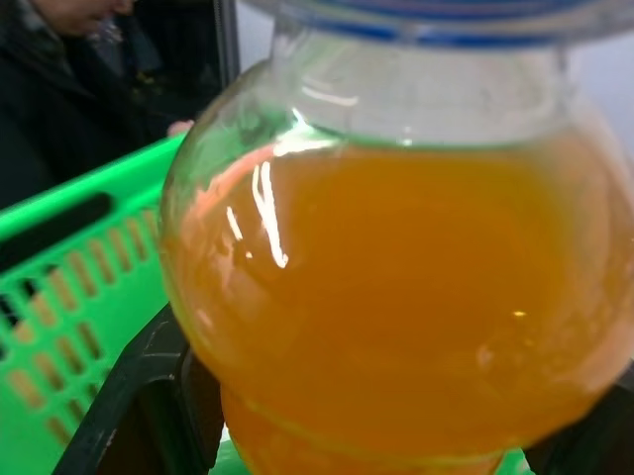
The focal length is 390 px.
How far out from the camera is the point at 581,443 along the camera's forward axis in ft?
0.21

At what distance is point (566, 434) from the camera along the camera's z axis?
6.9 centimetres

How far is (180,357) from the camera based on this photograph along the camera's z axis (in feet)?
0.21

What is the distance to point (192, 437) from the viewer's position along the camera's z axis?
6.7 cm

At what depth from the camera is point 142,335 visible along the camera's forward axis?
73 millimetres
